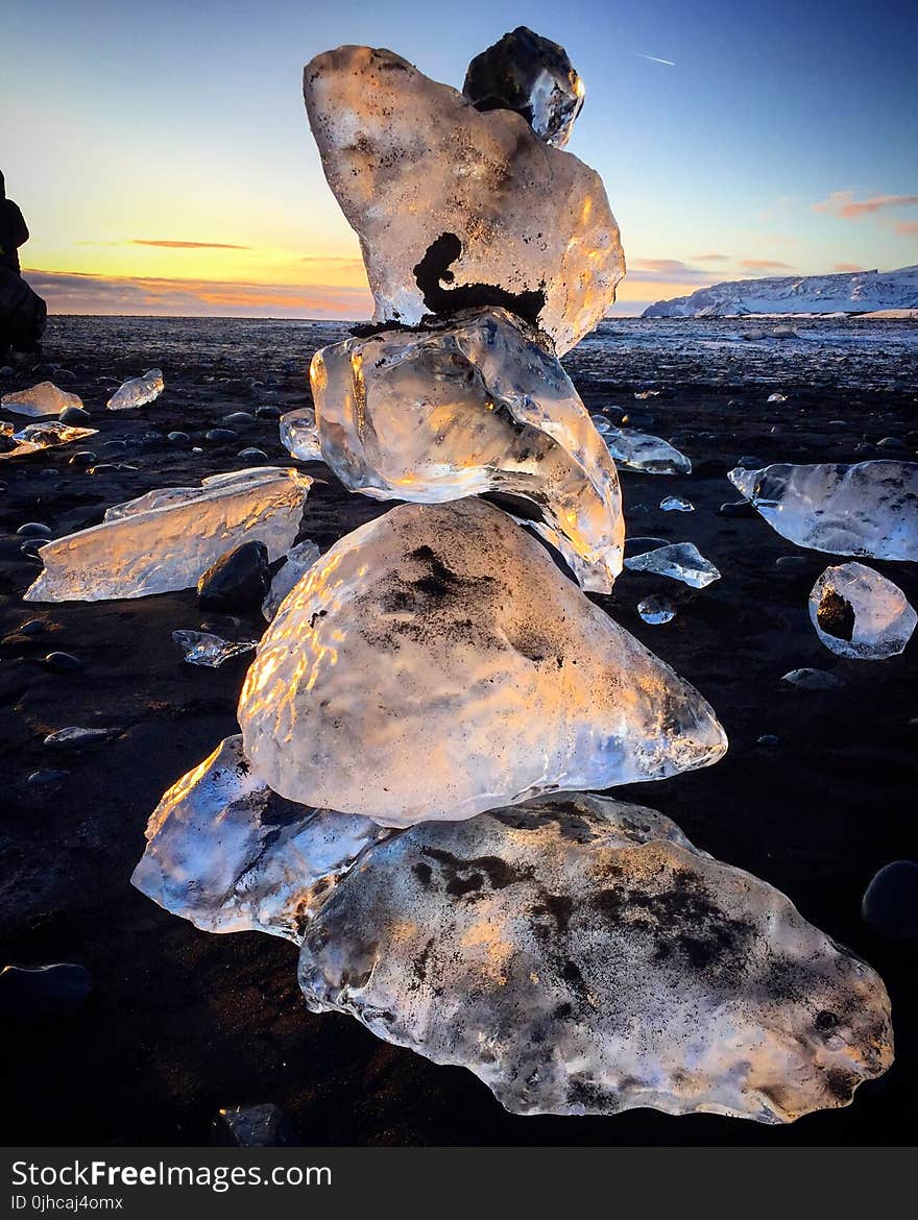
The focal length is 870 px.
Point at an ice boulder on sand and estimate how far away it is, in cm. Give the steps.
Location: (456, 679)
Opposite edges: (258, 660), (711, 711)
Span in the image = √((711 − 258)² + (711 − 660)²) = 456 px
Physical span ≈ 33.2 cm
Distance = focal length × physical span / span in the image = 870 × 33.2 / 456 = 63.3 cm
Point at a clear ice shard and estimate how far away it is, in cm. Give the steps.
Location: (597, 970)
Opposite edges: (319, 911), (890, 1033)
Span in the image = √((890 − 319)² + (1033 − 911)²) = 584 px
Physical span ≈ 36.6 cm
Distance = focal length × physical span / span in the image = 870 × 36.6 / 584 = 54.5 cm
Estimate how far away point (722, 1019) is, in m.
0.518
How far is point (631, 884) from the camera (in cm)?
58.4
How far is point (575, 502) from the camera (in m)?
0.640
